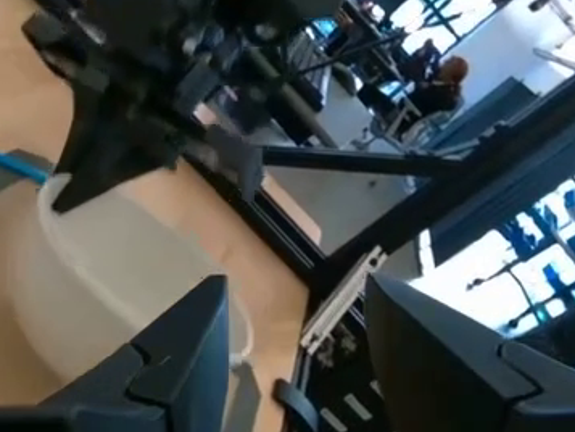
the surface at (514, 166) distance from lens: 0.575 metres
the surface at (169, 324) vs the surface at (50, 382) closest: the surface at (169, 324)
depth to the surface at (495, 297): 4.405 metres
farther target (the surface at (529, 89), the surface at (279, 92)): the surface at (529, 89)
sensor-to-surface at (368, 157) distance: 0.601 metres
